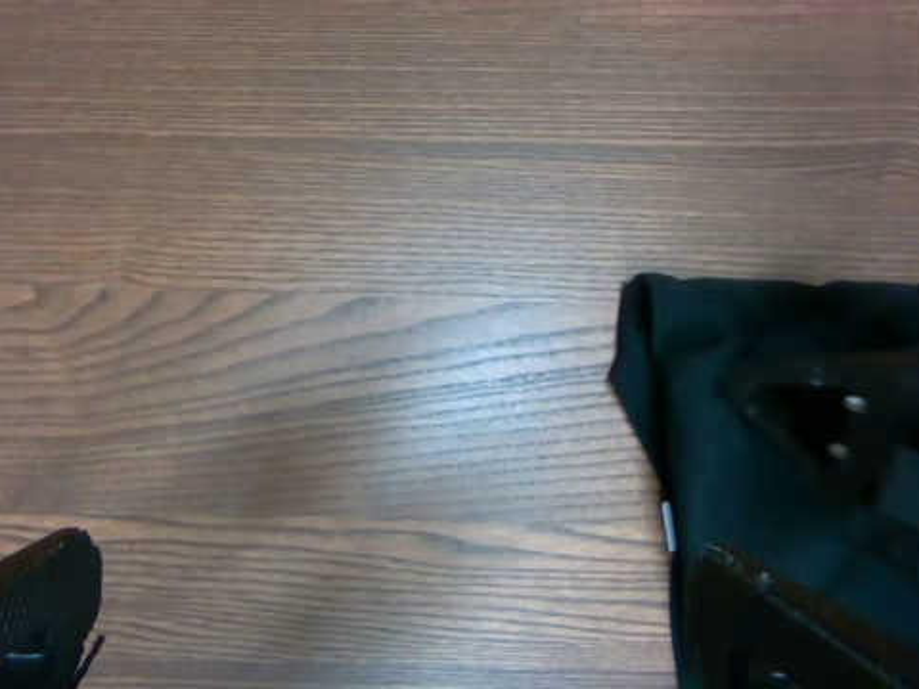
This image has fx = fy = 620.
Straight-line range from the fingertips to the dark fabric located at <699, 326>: 28 cm.
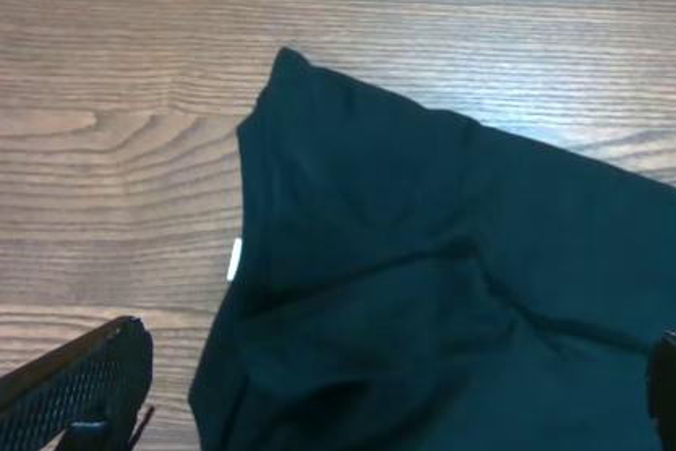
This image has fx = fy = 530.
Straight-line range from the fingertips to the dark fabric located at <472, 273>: 23 cm.
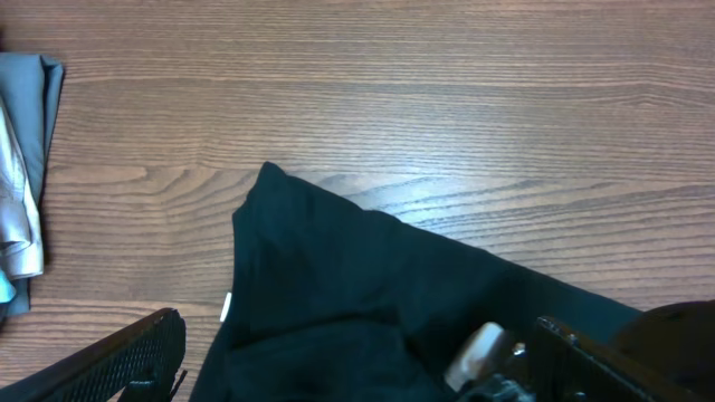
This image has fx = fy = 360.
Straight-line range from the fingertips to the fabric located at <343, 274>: 23 cm.
